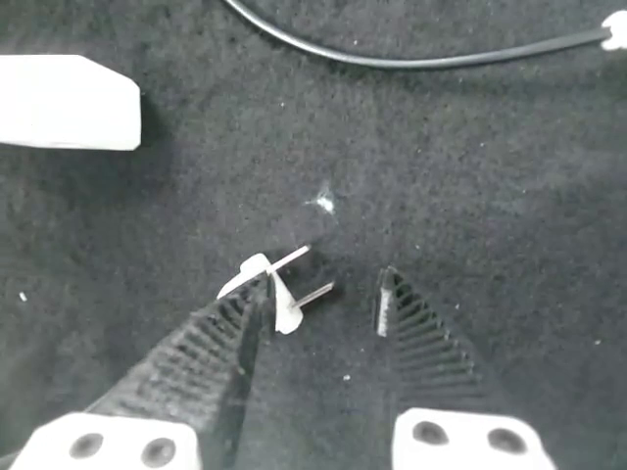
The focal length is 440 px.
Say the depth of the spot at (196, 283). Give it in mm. 136 millimeters.
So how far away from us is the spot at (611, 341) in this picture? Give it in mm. 121 millimeters.
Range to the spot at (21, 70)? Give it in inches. 4.4 inches.
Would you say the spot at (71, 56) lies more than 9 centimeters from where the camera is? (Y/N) Y.
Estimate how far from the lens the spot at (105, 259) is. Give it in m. 0.140 meters.
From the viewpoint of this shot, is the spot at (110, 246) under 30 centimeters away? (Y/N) Y.
